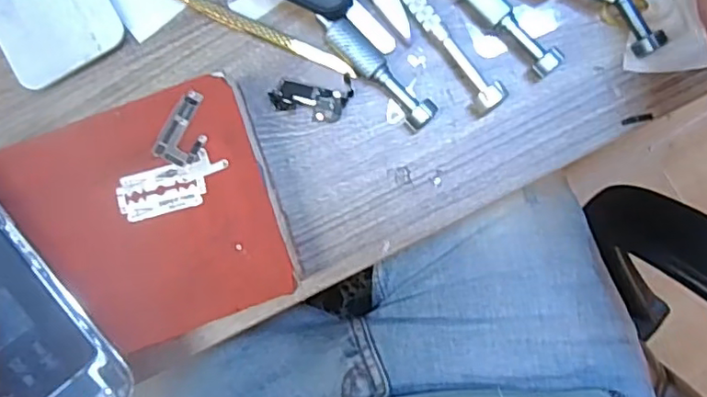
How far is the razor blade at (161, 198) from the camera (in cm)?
27.9
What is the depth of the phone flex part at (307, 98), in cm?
31.9
